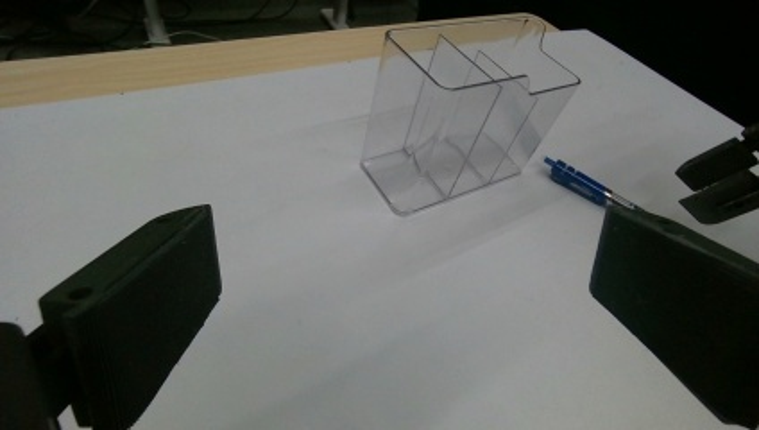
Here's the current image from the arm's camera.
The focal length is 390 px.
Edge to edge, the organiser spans 13.7 cm.
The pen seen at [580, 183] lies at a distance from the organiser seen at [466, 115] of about 15.6 cm.
